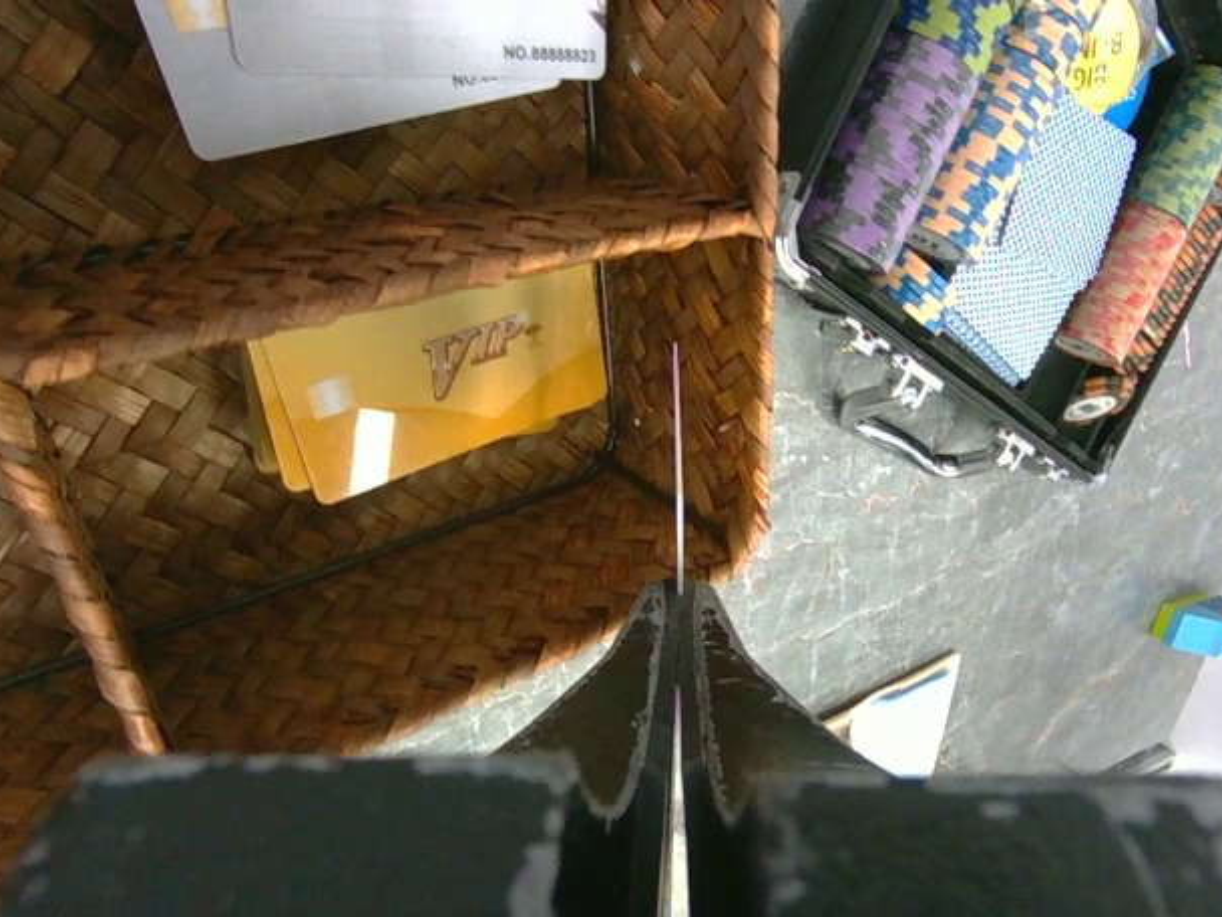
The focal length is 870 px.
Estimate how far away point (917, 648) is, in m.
0.488
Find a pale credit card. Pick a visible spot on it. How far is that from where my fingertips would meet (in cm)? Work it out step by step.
Where the fingertips would meet: pixel (679, 594), depth ≈ 14.9 cm
Pale credit card: pixel (372, 39), depth ≈ 18.2 cm
Forward = object depth - fingertip depth = 18.2 - 14.9 = 3.3 cm
Right of the fingertips ≈ -6.5 cm
Down from the fingertips ≈ -11.3 cm
Total distance = sqrt(forward^2 + right^2 + down^2) = sqrt(3.3^2 + (-6.5)^2 + (-11.3)^2) = 13.4 cm
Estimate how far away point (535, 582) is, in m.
0.240
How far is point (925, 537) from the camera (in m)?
0.449
